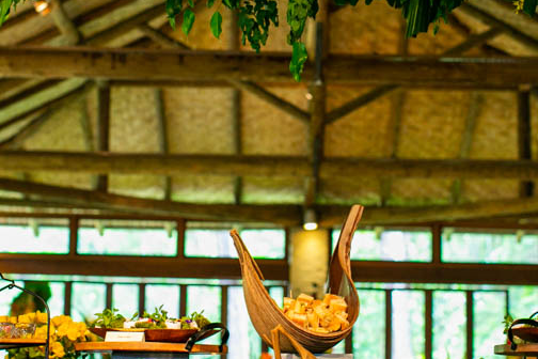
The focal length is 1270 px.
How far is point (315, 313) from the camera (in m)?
4.074
